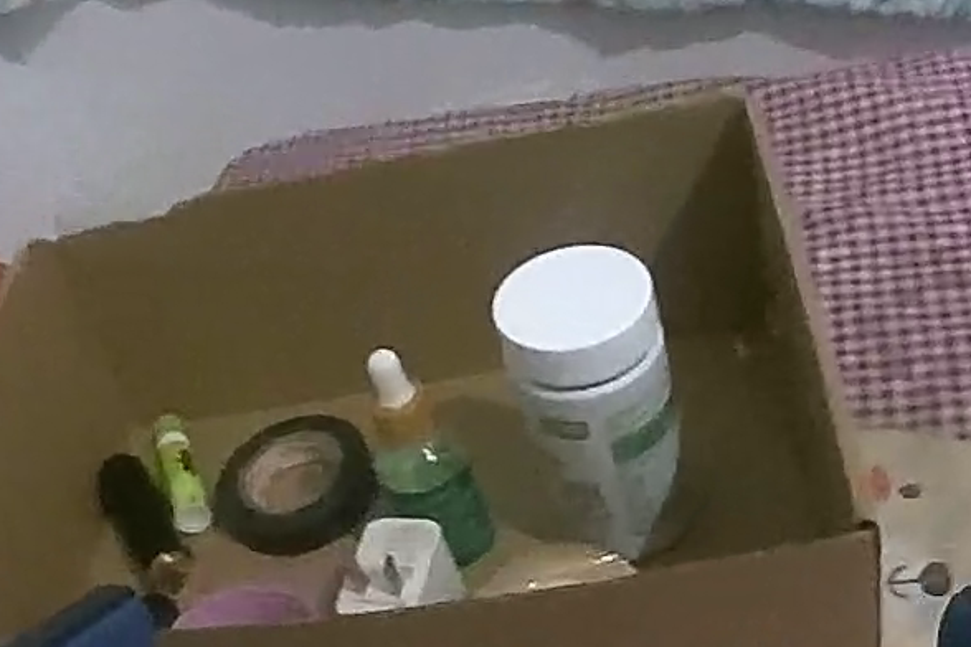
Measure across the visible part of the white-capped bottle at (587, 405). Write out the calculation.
True size ≈ 4.8 cm
Endpoints: (525, 423), (672, 383)
Size in the image = √((672 − 525)² + (423 − 383)²) = 152 px
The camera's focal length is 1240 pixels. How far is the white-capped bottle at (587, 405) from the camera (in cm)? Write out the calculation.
Distance from the camera = focal length × true size / size in the image = 1240 × 4.8 / 152 = 39.2 cm
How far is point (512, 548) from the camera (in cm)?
44.1
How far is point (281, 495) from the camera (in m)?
0.480
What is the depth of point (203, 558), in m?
0.467
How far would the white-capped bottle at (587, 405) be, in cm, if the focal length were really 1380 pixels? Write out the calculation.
Distance from the camera = focal length × true size / size in the image = 1380 × 4.8 / 152 = 43.6 cm
